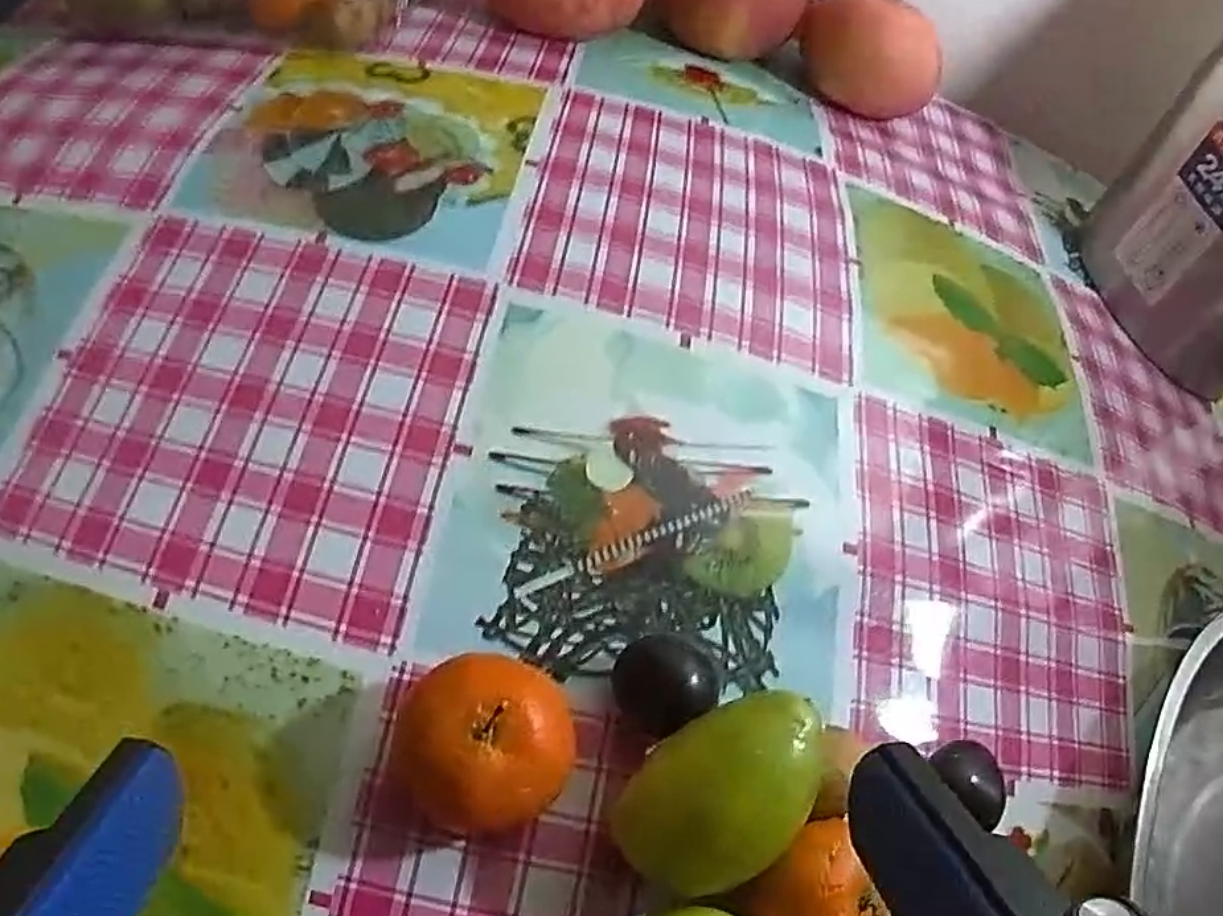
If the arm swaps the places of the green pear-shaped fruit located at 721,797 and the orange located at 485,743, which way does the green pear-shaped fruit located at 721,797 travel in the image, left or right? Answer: left
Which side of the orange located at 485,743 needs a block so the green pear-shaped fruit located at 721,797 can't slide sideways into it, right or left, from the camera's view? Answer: right
